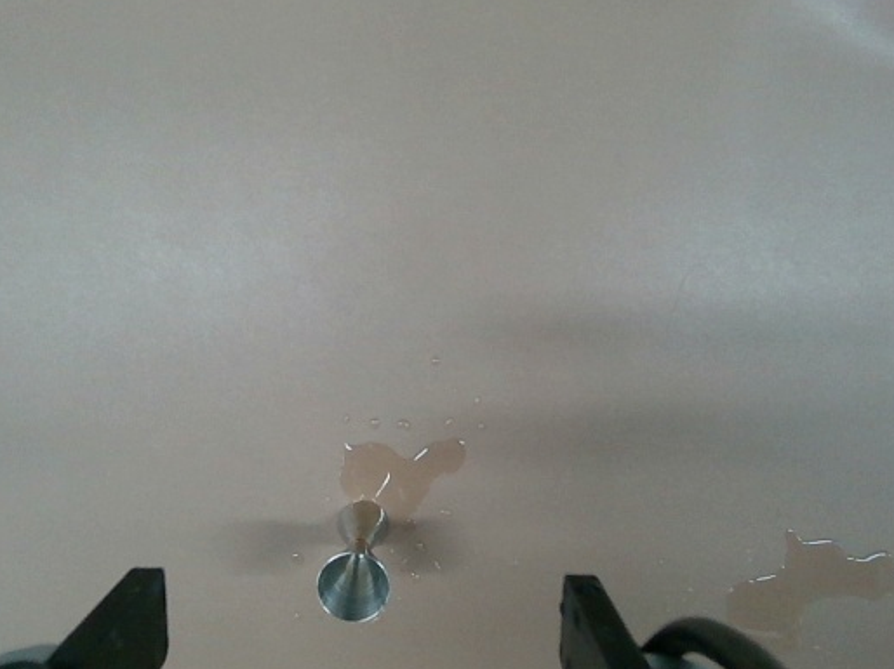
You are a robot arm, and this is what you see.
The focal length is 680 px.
Please report the distance between the lens and the cup at (x=357, y=576).
44.5 centimetres.
Is the cup at (x=357, y=576) sitting left or right of the fingertips?
Left.
